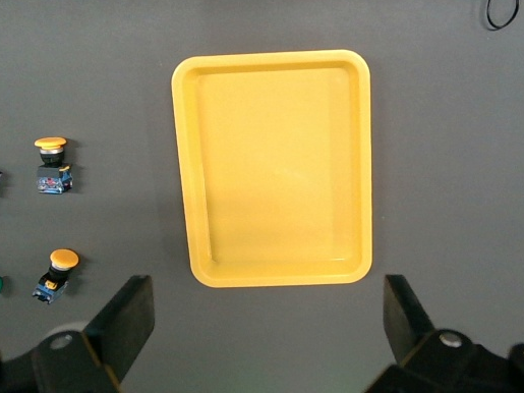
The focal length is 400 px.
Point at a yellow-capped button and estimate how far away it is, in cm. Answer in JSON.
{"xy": [63, 258], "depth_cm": 59.4}
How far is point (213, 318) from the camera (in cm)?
62.9
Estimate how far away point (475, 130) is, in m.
0.558
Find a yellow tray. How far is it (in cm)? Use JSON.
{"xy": [274, 125], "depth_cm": 56.4}
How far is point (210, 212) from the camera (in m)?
0.591
